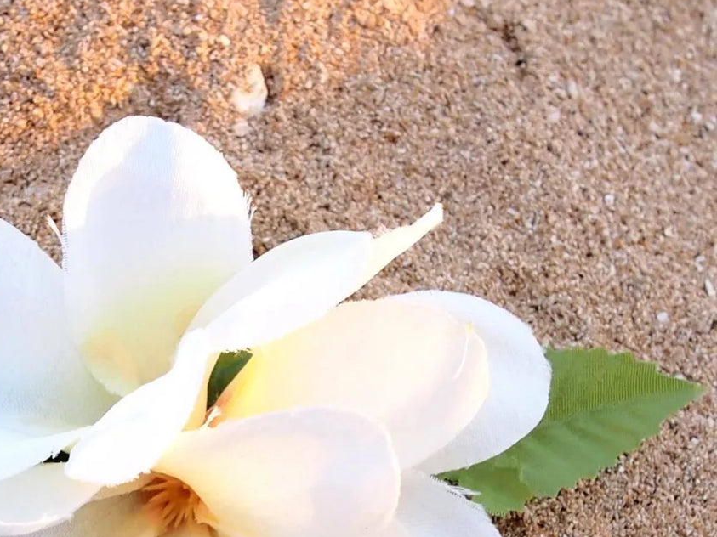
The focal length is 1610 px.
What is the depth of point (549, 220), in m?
0.319
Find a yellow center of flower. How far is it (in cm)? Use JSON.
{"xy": [172, 501], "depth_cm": 23.5}
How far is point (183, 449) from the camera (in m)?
0.205
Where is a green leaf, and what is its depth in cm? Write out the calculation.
Position in the image: (579, 426)
Opposite edges: (476, 498), (662, 373)
Size in the image = √((662 - 476)² + (498 - 373)²) = 224 px
Actual size ≈ 3.9 cm
Distance = focal length · actual size / size in the image = 1610 · 3.9 / 224 = 28.0 cm
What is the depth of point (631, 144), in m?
0.334
